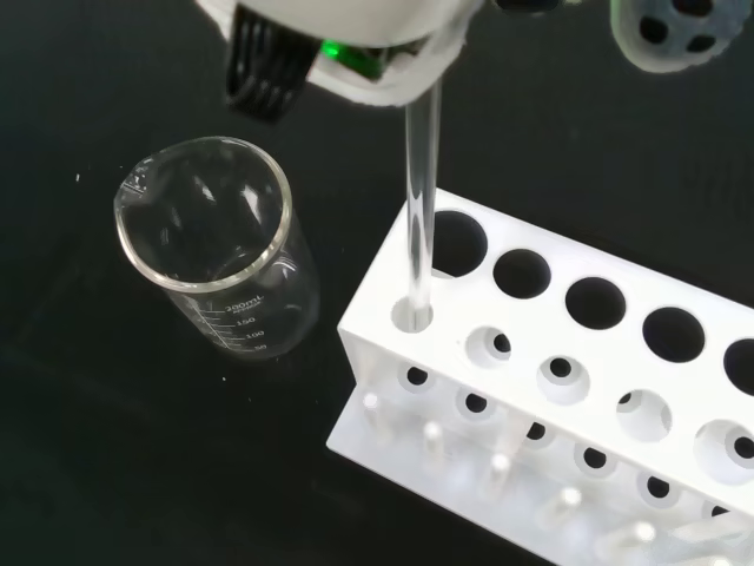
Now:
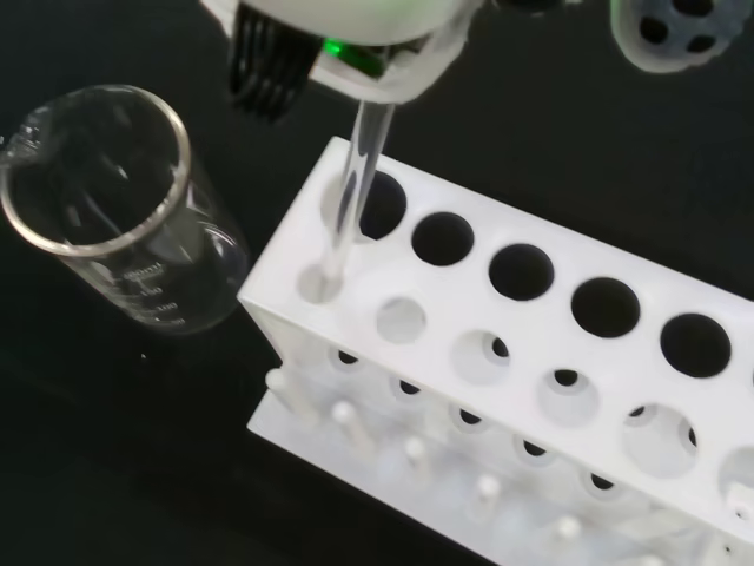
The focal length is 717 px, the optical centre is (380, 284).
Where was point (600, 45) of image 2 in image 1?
[634, 87]
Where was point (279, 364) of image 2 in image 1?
[353, 386]
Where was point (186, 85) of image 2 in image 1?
[250, 126]
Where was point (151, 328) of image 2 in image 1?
[233, 354]
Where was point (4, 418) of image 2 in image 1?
[95, 439]
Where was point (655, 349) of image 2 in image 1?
[719, 371]
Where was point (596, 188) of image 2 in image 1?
[638, 219]
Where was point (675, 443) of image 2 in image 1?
[722, 455]
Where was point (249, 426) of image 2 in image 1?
[327, 444]
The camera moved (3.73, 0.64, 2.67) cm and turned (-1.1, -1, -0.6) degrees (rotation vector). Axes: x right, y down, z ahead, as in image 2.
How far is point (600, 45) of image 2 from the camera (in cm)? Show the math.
In image 1: (634, 87)
Lens distortion: small
With the camera's turn undone = (634, 87) rotated by (1.1, 1, 0.6) degrees = (652, 74)
Disparity in x = 652 − 600 = 52 px
Pixels from centre = 652 − 380 = 272 px
Depth = (focal length × move right − pixels from centre × move ahead) / disparity = (717 × 3.73 − 272 × 2.67) / 52 = (2674.41 − 726.24) / 52 = 1948.17 / 52 = 37.5 cm
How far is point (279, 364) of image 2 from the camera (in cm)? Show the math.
In image 1: (353, 386)
Lens distortion: small
With the camera's turn undone = (353, 386) rotated by (1.1, 1, 0.6) degrees = (365, 372)
Disparity in x = 365 − 279 = 86 px
Pixels from centre = 365 − 380 = -15 px
Depth = (focal length × move right − pixels from centre × move ahead) / disparity = (717 × 3.73 − (-15) × 2.67) / 86 = (2674.41 − (-40.05)) / 86 = 2714.46 / 86 = 31.6 cm
